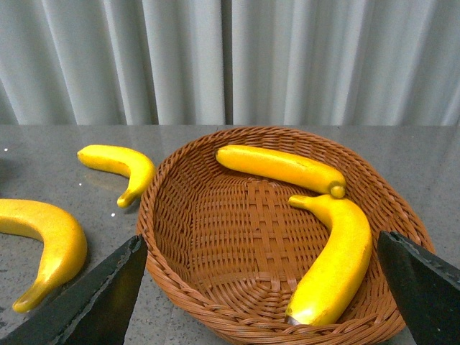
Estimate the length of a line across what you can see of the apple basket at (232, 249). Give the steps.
Physical size ~ 24.4 cm
Opposite edges: (142, 234), (428, 237)
Size in pixels = sqrt((428 - 142)**2 + (237 - 234)**2) = 286 px
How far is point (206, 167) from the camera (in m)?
0.42
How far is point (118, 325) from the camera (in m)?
0.08
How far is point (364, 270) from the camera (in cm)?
24.0
